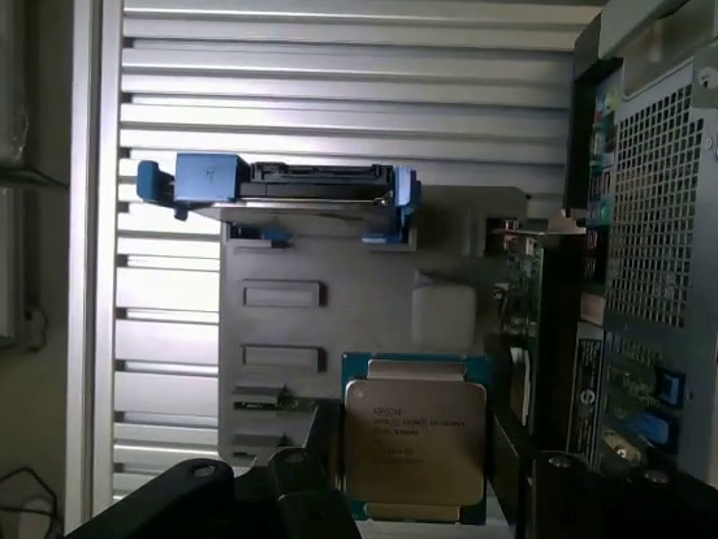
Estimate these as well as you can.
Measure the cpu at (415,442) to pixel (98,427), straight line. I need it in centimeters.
33.9
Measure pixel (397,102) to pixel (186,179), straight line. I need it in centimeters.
19.9
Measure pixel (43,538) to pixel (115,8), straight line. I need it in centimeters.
137.5
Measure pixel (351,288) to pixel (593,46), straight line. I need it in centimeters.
21.9
